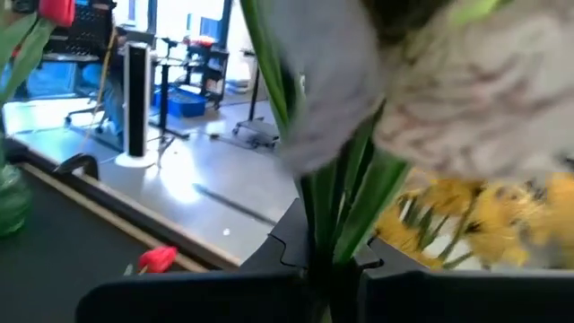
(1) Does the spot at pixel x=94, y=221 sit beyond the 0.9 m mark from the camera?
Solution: no
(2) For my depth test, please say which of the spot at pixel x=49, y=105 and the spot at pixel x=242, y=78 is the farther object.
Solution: the spot at pixel x=242, y=78
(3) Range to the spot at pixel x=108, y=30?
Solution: 2.02 m
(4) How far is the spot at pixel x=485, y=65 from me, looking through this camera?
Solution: 0.05 m
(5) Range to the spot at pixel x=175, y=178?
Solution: 2.33 m
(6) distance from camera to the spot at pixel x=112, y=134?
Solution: 2.55 m
